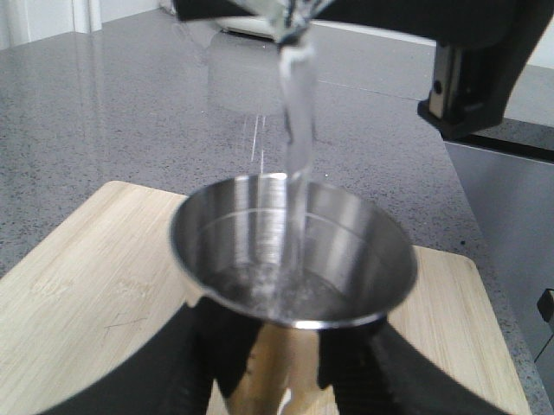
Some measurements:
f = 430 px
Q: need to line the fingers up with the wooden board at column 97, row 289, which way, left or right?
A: That's left.
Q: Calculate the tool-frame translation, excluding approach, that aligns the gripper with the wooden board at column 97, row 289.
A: Move the gripper 0.096 m left and 0.061 m down.
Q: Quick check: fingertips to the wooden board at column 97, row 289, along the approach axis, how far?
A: I'd say 0.105 m.
